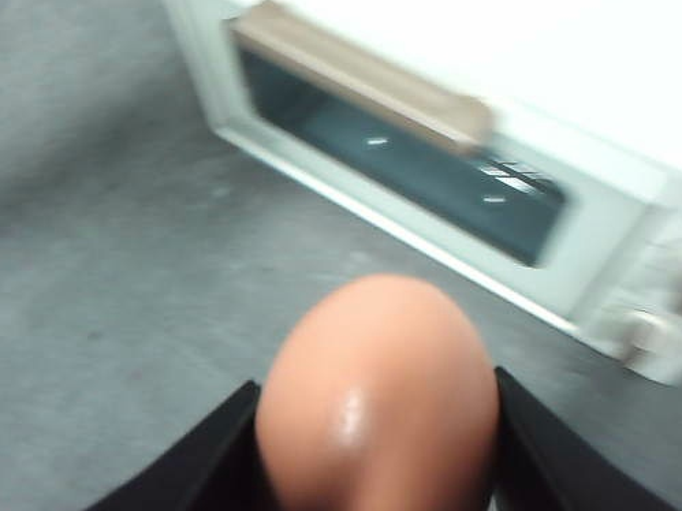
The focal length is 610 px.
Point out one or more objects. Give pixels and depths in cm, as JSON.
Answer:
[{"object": "egg", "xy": [376, 426], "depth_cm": 8.9}]

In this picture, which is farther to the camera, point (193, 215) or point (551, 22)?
point (193, 215)

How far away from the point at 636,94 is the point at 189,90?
1.249 feet

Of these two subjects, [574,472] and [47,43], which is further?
[47,43]

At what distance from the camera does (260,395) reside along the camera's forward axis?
0.356ft

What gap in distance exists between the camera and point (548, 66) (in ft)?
0.86

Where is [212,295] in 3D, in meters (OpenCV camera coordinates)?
(-0.090, 0.028, 0.439)

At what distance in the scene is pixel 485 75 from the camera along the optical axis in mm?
264

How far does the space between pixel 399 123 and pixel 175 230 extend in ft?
0.78

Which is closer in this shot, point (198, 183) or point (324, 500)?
point (324, 500)

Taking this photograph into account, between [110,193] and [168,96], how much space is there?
0.10 metres

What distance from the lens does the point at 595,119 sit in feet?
0.81

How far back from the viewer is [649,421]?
384mm

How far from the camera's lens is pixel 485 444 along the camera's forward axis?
3.76 inches

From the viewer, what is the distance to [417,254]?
17.59 inches

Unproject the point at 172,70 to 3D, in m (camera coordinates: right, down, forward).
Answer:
(-0.145, -0.160, 0.540)

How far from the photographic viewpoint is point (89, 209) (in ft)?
1.57

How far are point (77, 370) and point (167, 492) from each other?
37.3 cm
